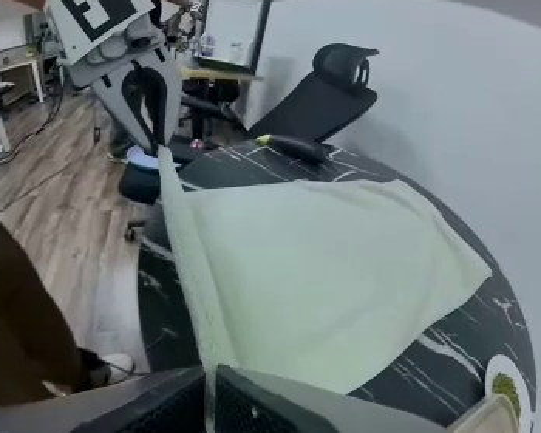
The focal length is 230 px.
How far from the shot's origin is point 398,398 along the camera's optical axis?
19.4 centimetres

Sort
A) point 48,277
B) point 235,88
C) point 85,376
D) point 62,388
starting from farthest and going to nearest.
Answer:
1. point 235,88
2. point 48,277
3. point 85,376
4. point 62,388

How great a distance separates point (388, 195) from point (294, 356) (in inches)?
16.27

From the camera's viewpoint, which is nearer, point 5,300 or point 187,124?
point 5,300

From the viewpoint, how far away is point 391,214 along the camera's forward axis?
1.448 ft

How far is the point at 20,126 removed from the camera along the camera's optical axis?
5.845 ft

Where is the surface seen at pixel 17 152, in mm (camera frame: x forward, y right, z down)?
(1383, -2271, -733)

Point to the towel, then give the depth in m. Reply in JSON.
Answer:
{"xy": [323, 271], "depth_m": 0.286}

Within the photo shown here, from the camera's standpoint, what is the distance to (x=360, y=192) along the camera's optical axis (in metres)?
0.469

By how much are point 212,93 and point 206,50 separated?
3.047 feet

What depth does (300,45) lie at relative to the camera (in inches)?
59.46

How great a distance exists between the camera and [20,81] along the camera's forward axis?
2.354 meters

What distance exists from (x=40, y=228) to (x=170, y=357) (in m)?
1.399

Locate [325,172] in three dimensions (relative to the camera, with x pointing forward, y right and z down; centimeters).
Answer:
(53.0, 12.1, -9.7)

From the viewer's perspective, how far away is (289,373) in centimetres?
18.3

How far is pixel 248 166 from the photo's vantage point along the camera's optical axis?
458mm

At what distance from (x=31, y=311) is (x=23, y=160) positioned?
84.86 inches

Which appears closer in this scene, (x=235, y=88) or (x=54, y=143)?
(x=54, y=143)
